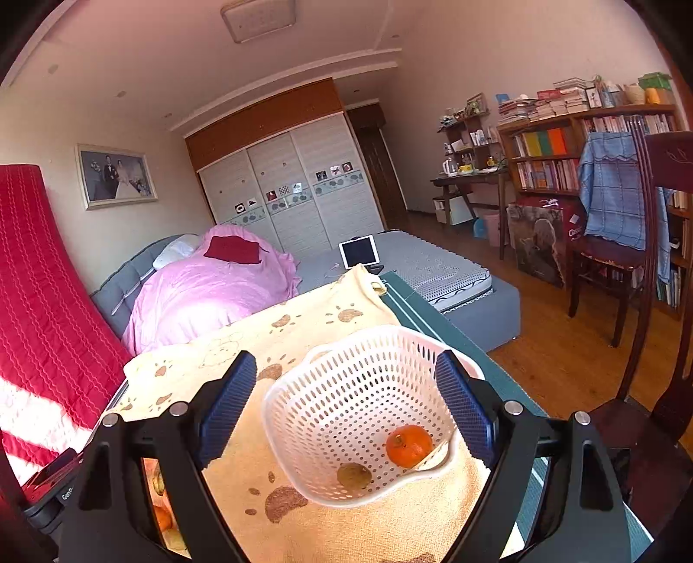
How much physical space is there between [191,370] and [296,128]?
379.0cm

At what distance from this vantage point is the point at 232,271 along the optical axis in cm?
140.3

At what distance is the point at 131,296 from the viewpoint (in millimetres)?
1347

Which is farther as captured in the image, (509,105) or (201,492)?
(509,105)

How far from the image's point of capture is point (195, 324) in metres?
1.041

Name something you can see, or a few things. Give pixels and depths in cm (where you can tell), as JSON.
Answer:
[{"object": "bed", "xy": [433, 264], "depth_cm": 143.0}, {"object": "kiwi", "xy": [354, 475], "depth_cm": 18.4}, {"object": "wooden chair", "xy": [640, 259]}]

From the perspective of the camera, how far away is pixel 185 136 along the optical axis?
316.2cm

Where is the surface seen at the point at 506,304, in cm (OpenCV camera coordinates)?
(77.5, 9.9, 110.1)

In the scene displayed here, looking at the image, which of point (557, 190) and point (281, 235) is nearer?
point (557, 190)

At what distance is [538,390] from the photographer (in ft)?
2.703

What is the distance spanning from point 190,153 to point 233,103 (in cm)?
101.1

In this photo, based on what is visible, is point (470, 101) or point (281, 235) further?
point (281, 235)

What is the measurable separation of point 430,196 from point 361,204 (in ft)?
3.950

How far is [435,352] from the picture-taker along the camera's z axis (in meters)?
0.229

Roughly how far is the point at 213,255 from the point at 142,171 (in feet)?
4.940

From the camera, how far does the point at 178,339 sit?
41.01 inches

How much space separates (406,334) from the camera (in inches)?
10.27

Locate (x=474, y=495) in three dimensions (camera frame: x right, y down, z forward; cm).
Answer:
(10.1, 16.3, 13.8)
